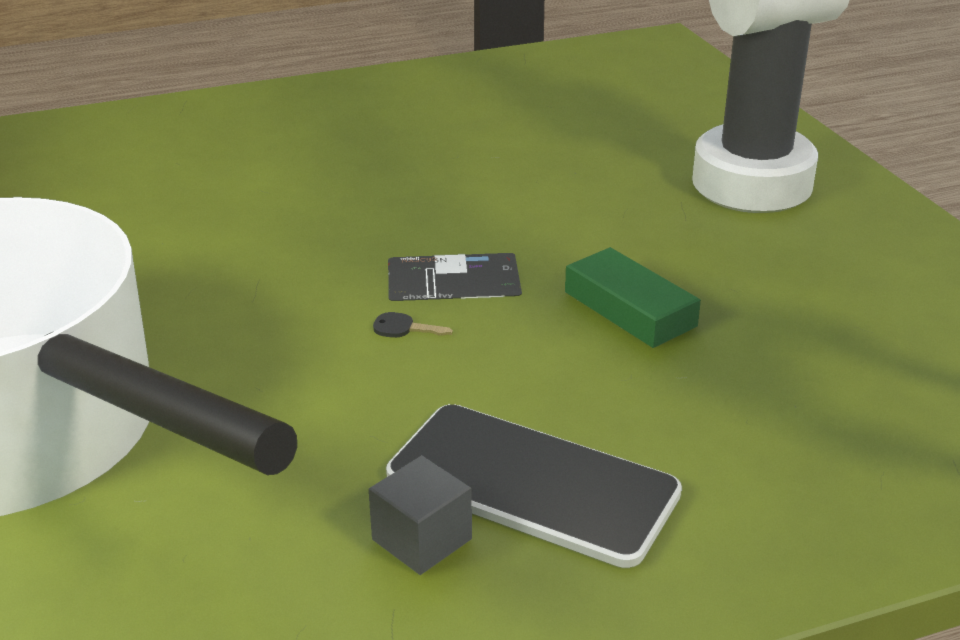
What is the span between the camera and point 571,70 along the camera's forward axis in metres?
1.116

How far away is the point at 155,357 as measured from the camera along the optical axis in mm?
745

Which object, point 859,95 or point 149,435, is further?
point 859,95

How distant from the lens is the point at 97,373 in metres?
0.560

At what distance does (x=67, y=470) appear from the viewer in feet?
2.086

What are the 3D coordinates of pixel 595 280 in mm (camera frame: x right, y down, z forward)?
(72, -25, 774)

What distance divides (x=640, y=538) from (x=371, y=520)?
13.1 cm

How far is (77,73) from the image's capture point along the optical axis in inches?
130.67

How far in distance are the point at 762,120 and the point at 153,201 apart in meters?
0.442

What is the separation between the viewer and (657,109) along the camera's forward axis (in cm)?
104.4

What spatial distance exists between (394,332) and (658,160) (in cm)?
30.8

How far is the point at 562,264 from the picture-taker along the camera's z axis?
0.833 meters

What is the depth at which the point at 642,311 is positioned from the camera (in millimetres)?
745

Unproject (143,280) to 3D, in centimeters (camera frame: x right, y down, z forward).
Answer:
(-22.2, -2.6, 81.8)

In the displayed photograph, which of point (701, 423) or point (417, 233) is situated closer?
point (701, 423)

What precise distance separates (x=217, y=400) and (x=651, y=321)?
0.312 metres

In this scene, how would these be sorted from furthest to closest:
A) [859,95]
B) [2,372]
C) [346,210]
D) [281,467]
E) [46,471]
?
[859,95], [346,210], [46,471], [2,372], [281,467]

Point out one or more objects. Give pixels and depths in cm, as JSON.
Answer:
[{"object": "block", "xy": [632, 296], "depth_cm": 75.8}, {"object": "card", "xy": [453, 277], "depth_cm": 81.8}]
